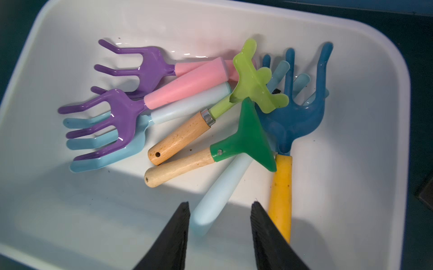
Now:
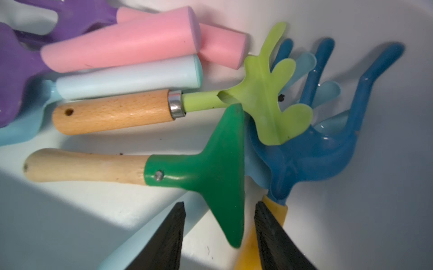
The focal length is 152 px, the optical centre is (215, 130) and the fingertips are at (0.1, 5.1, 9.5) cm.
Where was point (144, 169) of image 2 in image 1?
[211, 152]
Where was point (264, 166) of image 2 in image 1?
[271, 138]
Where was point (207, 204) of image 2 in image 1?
[250, 156]
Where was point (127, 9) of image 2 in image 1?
[179, 64]
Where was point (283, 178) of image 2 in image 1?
[285, 139]
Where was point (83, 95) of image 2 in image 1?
[166, 119]
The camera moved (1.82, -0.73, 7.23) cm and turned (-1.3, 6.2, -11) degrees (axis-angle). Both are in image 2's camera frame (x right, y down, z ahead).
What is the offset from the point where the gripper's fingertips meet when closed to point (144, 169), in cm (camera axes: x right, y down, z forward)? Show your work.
In image 1: (211, 152)
Lens distortion: small
Without the rotation = (211, 152) rotated by (1.3, -6.2, 11) degrees = (191, 146)
Disparity in x = 191 - 144 = 47 px
Pixels from centre = 191 - 215 = -24 px
Depth = (focal length * move right - pixels from centre * move ahead) / disparity = (152 * 1.82 - (-24) * 7.23) / 47 = (276.64 - (-173.52)) / 47 = 450.16 / 47 = 9.6 cm
Right of the camera: about -4.5 cm
Down from the camera: about 2.3 cm
From the fingertips = (right, down, depth) - fingertips = (-4.5, 2.3, 9.6) - (0.1, 5.1, 9.5) = (-4.6, -2.8, 0.1) cm
Between the fingers? no
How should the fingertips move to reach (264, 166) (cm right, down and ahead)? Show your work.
In image 1: (271, 138)
Lens distortion: small, but non-square pixels can throw off triangulation
Depth by eye: about 11.4 cm
Right of the camera: about 3.7 cm
Down from the camera: about 2.5 cm
From the fingertips = (right, down, depth) - fingertips = (3.7, 2.5, 11.4) - (0.1, 5.1, 9.5) = (3.6, -2.6, 1.9) cm
Between the fingers? no
